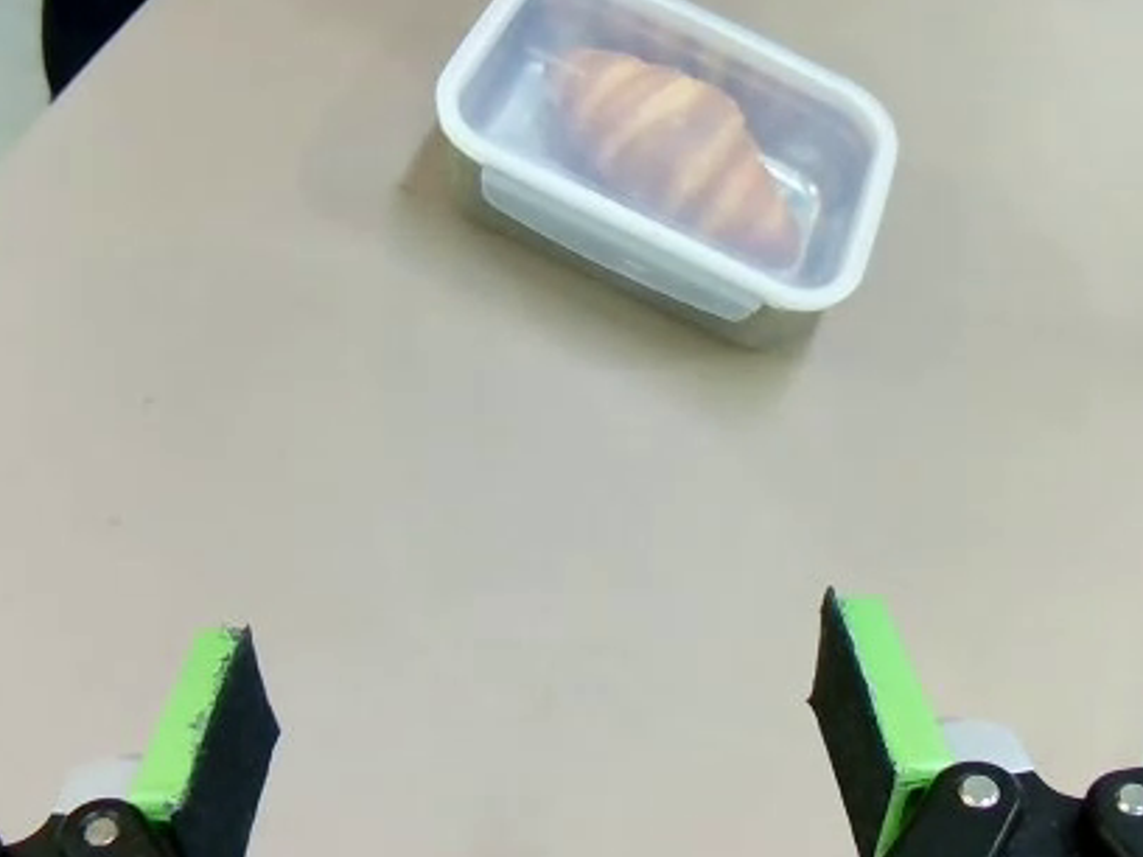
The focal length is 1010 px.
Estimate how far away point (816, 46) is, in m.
0.54
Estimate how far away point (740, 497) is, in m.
0.41
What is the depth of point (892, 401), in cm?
44.7
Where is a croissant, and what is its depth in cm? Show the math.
Location: (676, 147)
Edge pixels: (553, 89), (786, 199)
Apparent size = sqrt((786 - 553)^2 + (199 - 89)^2) = 258 px
Physical size ≈ 12.3 cm
Depth = focal length * physical size / apparent size = 1010 * 12.3 / 258 = 48.2 cm
